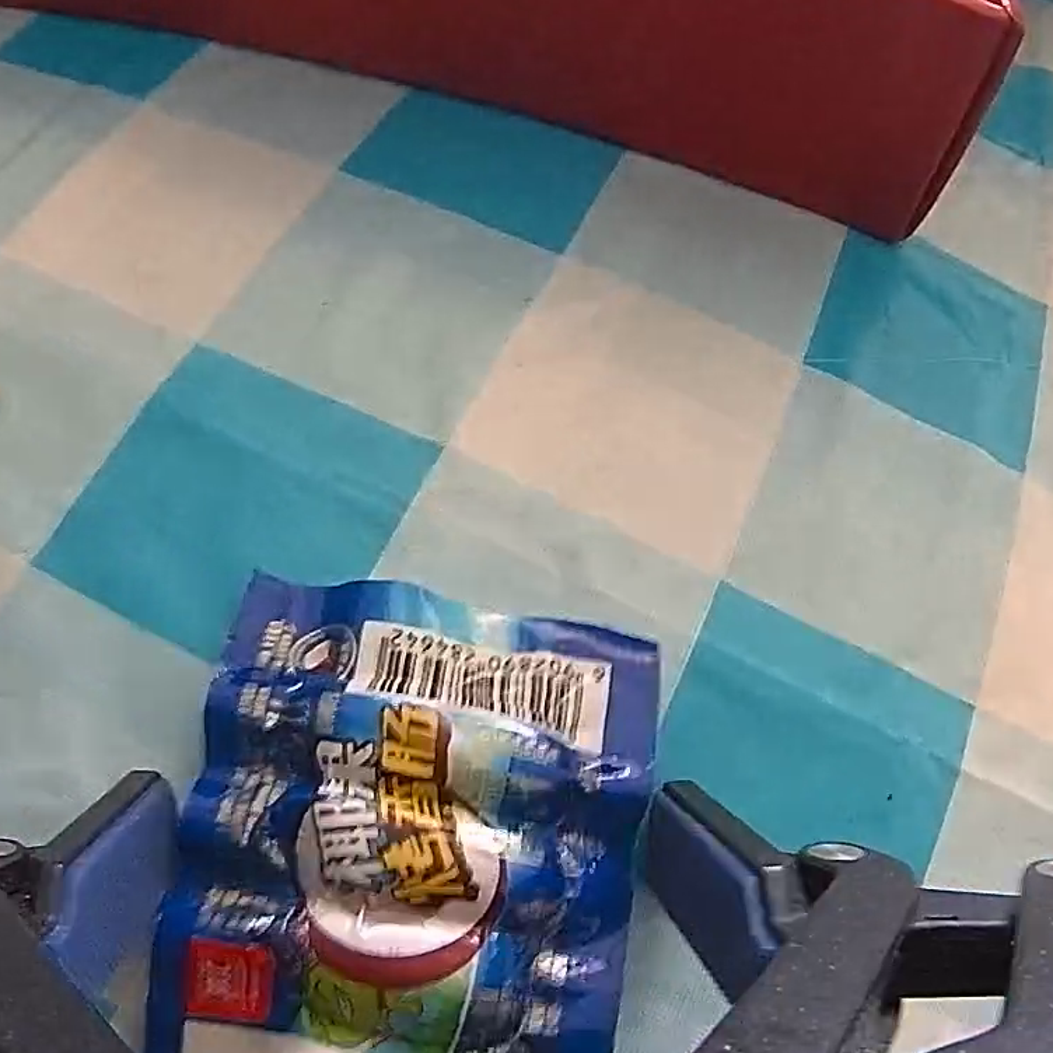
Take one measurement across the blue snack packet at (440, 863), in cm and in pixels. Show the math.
Real span ~ 5.9 cm
Opposite edges: (179, 823), (630, 892)
Apparent span = sqrt((630 - 179)**2 + (892 - 823)**2) = 456 px
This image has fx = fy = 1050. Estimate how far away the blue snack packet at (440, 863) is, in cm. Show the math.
Distance from the camera = focal length * real span / apparent span = 1050 * 5.9 / 456 = 13.6 cm
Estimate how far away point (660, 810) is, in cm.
12.5
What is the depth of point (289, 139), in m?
0.226
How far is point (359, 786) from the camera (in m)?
0.130
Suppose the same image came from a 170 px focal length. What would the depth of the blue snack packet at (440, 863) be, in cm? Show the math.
Distance from the camera = focal length * real span / apparent span = 170 * 5.9 / 456 = 2.2 cm
